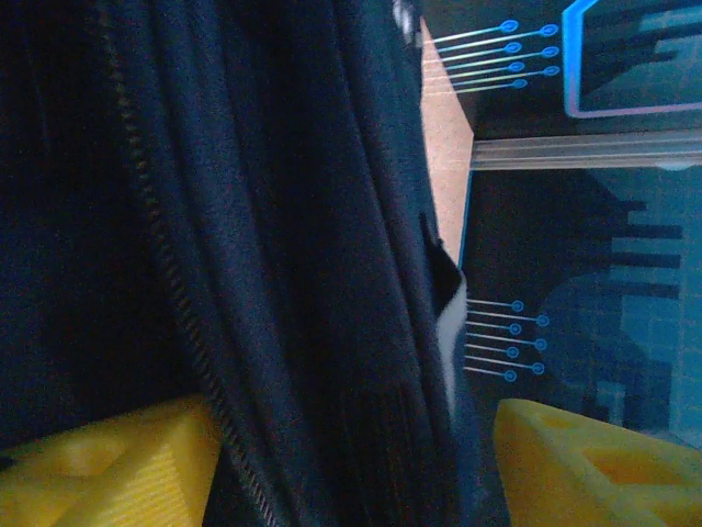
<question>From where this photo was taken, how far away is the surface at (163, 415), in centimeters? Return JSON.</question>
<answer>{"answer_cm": 7.9}</answer>
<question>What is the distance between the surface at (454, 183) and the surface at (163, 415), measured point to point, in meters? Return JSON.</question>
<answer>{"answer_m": 0.601}</answer>
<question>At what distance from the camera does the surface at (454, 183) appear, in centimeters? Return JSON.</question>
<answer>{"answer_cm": 63.1}</answer>
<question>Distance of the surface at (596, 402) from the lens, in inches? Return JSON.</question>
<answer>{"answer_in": 24.2}</answer>
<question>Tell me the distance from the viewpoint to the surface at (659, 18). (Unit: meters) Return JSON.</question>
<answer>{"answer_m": 0.428}</answer>
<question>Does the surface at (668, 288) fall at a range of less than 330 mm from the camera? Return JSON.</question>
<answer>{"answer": false}</answer>
